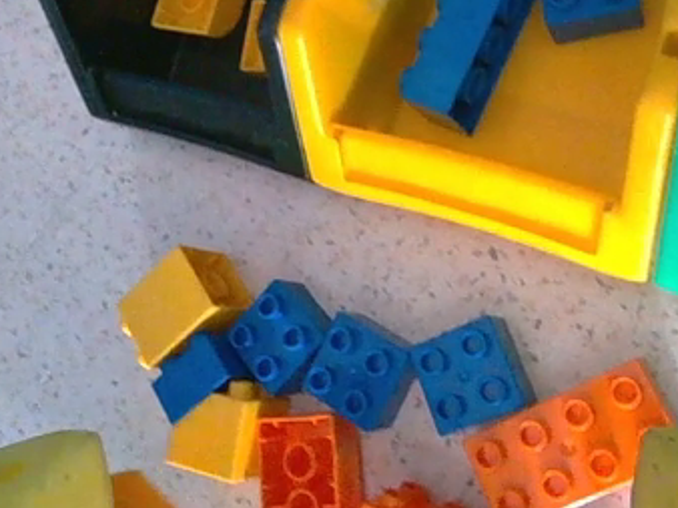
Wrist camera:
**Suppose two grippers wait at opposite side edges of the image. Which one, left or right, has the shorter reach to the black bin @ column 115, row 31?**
Left.

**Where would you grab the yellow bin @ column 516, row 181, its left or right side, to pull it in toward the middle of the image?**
Left.

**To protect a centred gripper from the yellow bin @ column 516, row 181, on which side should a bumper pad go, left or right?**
Right.

